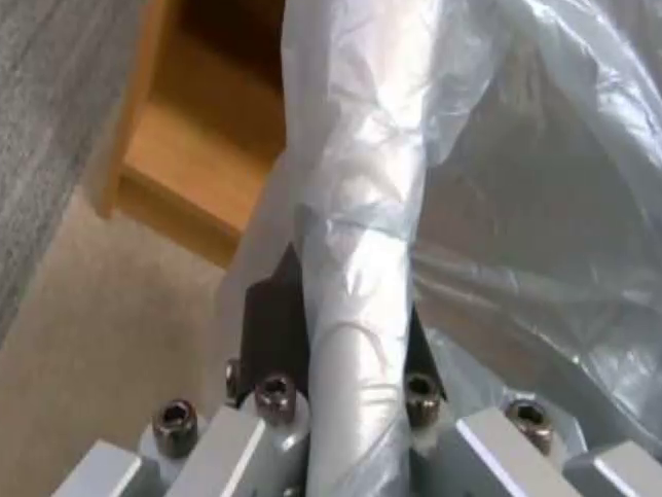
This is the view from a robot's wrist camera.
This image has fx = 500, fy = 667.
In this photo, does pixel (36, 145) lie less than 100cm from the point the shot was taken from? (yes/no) Yes.
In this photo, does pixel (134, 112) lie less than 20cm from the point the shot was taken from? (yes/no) No.
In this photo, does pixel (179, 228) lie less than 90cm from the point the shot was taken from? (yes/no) Yes.
